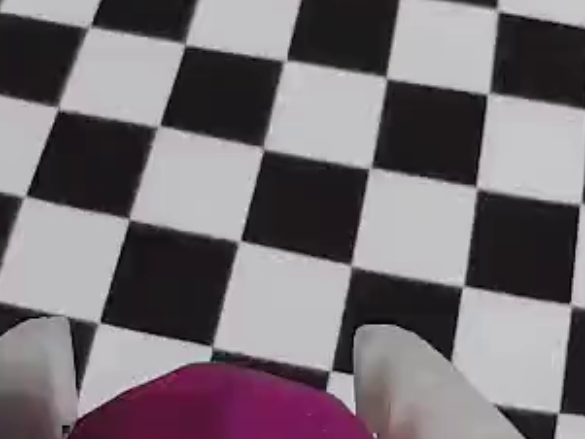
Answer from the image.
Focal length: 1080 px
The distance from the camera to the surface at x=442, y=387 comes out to 10.2 cm.
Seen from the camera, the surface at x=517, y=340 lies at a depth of 18.0 cm.
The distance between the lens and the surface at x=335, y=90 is 20.2 cm.
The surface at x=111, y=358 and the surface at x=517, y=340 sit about 7.0 cm from each other.
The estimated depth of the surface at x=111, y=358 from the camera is 17.8 cm.
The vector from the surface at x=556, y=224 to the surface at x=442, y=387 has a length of 9.5 cm.
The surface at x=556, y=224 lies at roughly 19.0 cm from the camera.
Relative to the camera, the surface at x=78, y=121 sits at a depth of 19.9 cm.
